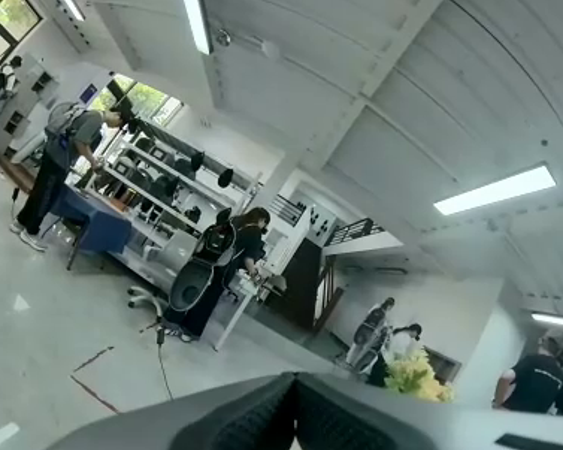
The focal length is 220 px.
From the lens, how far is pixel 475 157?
5.605ft

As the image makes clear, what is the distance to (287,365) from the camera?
2758 mm

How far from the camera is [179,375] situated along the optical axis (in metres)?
1.360

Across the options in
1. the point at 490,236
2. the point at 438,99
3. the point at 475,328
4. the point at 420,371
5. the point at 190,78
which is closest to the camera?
the point at 420,371

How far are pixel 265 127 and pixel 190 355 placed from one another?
10.575 ft

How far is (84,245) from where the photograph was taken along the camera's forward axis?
1.664 meters

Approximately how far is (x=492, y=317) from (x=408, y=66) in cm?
340.7

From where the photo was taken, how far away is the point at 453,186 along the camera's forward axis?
7.174 ft

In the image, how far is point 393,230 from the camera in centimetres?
342.1

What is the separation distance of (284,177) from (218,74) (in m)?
1.762

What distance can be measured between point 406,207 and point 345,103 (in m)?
1.783

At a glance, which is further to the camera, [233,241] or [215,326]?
[215,326]

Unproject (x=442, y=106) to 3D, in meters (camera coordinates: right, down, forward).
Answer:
(1.324, -1.042, 1.569)

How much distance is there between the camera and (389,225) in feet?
11.235

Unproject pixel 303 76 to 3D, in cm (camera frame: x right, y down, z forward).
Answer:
(22.4, -159.1, 223.6)

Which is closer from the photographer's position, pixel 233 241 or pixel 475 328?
pixel 233 241

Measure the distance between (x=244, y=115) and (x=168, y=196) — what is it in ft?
5.847

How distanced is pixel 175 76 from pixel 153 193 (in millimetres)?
2159

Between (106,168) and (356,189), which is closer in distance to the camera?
(106,168)

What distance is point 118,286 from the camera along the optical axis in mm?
2064

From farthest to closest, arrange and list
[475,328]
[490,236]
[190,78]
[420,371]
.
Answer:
[190,78]
[475,328]
[490,236]
[420,371]

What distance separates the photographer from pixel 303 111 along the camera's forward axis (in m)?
2.747

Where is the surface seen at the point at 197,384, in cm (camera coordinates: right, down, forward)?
(-64.8, 117.7, 137.0)
